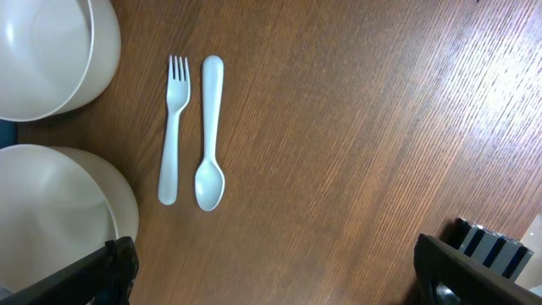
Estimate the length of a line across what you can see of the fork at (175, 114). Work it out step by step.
Physical size ≈ 16.1 cm
Endpoints: (168, 204), (181, 58)
Size in pixels = √((181 − 168)² + (204 − 58)²) = 147 px
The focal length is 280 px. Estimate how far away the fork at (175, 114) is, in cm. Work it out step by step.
Distance from the camera = focal length × physical size / size in pixels = 280 × 16.1 / 147 = 30.7 cm
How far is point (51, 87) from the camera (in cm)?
30.8
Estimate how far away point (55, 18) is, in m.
0.297
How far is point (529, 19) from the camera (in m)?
0.241
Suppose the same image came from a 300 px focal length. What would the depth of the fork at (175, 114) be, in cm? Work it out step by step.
Distance from the camera = focal length × physical size / size in pixels = 300 × 16.1 / 147 = 32.9 cm
